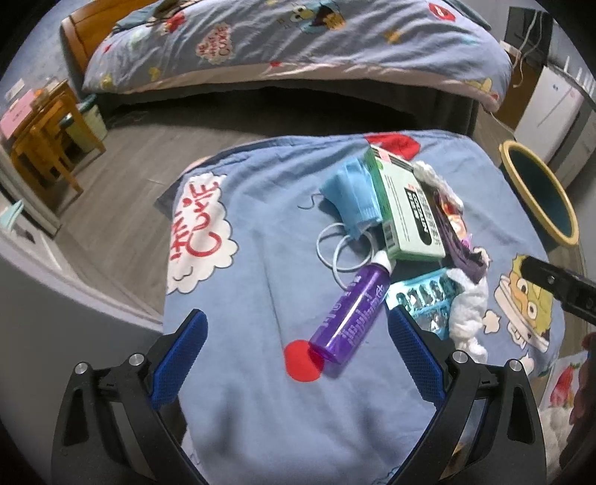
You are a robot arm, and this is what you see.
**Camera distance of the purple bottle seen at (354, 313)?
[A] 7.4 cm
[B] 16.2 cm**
B

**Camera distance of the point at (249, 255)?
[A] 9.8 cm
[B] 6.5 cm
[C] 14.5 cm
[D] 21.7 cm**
D

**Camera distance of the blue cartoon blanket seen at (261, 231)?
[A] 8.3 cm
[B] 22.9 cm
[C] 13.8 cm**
B

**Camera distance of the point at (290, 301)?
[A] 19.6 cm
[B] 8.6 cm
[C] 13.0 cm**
A

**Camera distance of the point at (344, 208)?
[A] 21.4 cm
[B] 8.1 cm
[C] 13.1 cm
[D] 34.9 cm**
A

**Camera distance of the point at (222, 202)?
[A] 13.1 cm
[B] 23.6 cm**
B

